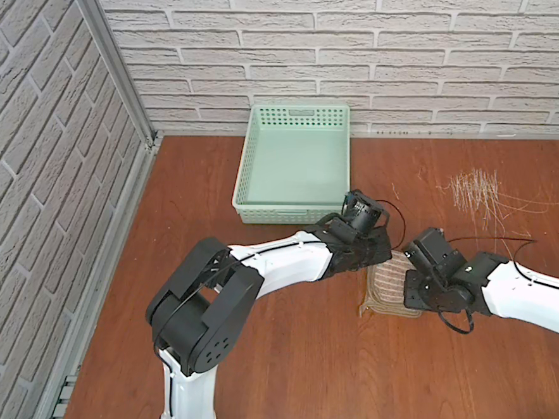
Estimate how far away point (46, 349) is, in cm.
86.0
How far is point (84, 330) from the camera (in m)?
0.94
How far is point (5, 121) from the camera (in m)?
0.73
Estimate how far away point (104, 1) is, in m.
0.97
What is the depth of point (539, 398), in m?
0.82
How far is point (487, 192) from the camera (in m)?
1.12
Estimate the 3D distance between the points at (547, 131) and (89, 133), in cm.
114.6
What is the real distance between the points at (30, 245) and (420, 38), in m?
0.88
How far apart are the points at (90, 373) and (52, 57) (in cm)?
59.2
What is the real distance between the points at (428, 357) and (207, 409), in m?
0.42
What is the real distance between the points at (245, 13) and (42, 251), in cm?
61.9
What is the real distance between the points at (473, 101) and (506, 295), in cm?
70.6
